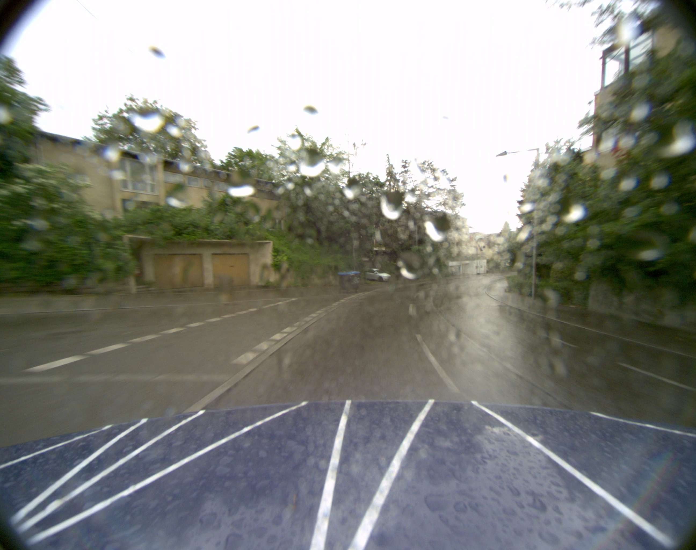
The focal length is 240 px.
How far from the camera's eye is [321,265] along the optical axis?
1950 centimetres

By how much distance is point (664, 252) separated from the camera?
5.19m

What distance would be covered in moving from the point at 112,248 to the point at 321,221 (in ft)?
53.3

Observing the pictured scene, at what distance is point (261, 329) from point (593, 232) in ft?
31.3

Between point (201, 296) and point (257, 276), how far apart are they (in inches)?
192

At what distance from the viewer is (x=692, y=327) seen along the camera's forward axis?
19.6 ft

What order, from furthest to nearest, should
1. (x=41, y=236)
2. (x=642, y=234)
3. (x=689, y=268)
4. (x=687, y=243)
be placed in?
(x=41, y=236), (x=642, y=234), (x=689, y=268), (x=687, y=243)

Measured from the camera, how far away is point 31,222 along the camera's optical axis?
9.41 metres

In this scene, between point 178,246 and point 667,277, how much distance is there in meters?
20.0

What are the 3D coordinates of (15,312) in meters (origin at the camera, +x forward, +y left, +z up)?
(7.43, 10.17, -1.05)

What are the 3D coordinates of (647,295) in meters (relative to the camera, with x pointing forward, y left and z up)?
(7.05, -8.61, -0.50)

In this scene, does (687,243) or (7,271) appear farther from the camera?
(7,271)

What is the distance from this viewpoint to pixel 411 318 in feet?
27.7

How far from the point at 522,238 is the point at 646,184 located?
11.8 m

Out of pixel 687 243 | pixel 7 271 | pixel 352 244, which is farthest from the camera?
pixel 352 244

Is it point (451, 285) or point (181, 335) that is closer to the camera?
point (181, 335)

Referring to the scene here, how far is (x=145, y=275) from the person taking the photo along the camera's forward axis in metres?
13.3

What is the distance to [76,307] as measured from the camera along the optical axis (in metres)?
8.56

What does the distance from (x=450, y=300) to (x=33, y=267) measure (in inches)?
698

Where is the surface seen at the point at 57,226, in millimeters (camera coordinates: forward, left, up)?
(9575, 11429, 2002)

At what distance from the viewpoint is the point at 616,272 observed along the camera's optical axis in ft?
26.0

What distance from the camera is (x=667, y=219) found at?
519 cm

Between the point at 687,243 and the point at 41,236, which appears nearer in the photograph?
the point at 687,243
